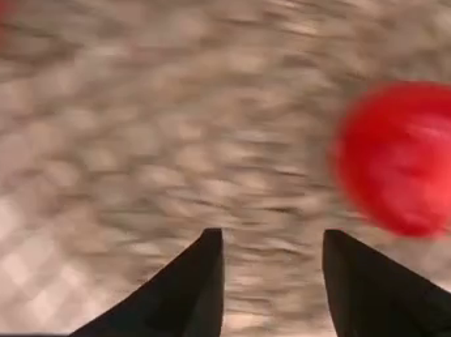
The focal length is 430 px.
1. Determine if the end effector, advanced 41 millimeters along its pointing direction, would still be short of the red apple located at (417, 143). Answer yes or no.
Yes
2. how far sideways is the red apple located at (417, 143) from the tool tip
No need to be exact.
Just about 73 millimeters right.
